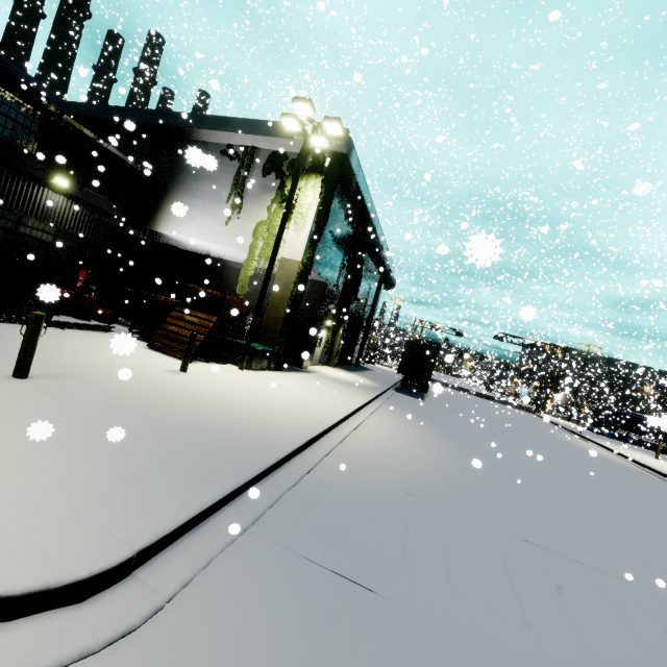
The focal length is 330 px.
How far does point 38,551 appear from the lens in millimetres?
2523

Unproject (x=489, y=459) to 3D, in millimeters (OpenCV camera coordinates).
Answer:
(5135, 4139, 10992)

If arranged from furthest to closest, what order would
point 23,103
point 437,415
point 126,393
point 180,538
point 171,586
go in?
point 437,415
point 23,103
point 126,393
point 180,538
point 171,586

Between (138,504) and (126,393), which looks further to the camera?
(126,393)

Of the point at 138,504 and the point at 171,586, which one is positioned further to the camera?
the point at 138,504

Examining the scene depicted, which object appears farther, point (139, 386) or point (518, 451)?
point (518, 451)

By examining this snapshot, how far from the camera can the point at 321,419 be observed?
28.4 ft

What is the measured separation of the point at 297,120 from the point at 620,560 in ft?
50.8

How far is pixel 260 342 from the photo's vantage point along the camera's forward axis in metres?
14.6

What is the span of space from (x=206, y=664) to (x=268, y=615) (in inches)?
24.4

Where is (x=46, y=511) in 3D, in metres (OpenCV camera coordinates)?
(-2.53, 1.57, 2.94)

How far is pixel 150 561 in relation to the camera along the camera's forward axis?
2.96 meters

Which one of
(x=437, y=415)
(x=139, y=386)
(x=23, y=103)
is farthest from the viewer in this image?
(x=437, y=415)

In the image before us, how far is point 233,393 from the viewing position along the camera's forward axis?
29.1ft

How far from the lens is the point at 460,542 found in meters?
5.01

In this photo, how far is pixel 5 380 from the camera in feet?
18.0

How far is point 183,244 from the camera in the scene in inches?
767

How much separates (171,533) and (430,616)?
107 inches

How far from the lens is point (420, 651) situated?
2.92 metres

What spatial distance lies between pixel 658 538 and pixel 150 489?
36.1 ft

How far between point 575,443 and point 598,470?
9.53 m

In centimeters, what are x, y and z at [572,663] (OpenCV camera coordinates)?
(236, 325, 329)

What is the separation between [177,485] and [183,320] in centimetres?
1052
